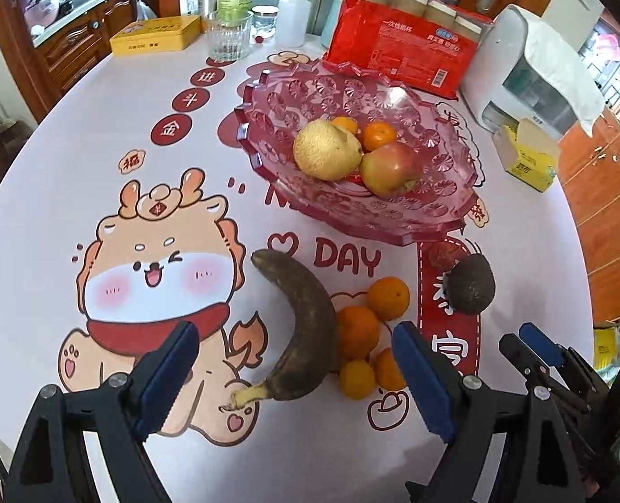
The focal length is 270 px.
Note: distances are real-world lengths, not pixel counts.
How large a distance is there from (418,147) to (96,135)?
0.453 metres

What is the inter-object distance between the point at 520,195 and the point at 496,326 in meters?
0.286

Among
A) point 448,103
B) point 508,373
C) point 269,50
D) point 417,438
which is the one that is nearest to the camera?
point 417,438

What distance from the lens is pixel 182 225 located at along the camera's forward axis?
0.254 metres

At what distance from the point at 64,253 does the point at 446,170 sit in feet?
1.501

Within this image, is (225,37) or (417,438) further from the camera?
(225,37)

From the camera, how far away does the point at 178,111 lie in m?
0.315

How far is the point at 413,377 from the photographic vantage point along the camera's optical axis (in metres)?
0.088

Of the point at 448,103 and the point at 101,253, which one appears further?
the point at 448,103

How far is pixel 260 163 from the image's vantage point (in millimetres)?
213

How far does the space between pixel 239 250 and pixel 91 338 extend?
17.6cm

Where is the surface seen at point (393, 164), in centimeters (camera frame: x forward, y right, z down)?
(26.6, 8.7, -8.9)

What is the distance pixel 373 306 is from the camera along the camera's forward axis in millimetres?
239

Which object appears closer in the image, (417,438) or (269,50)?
(417,438)

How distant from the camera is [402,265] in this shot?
28.6 centimetres

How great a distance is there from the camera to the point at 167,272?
23.3cm

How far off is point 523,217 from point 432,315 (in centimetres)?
30.1

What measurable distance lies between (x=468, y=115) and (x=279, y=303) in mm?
552

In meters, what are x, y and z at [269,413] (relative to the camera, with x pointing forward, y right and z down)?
(0.204, -0.033, 0.140)

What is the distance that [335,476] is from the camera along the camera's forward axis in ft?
0.620

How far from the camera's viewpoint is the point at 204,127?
0.310 m

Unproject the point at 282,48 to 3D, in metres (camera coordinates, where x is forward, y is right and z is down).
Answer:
(0.431, -0.046, -0.402)

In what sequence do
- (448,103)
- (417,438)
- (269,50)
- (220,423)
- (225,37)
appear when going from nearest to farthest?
(220,423)
(417,438)
(225,37)
(269,50)
(448,103)
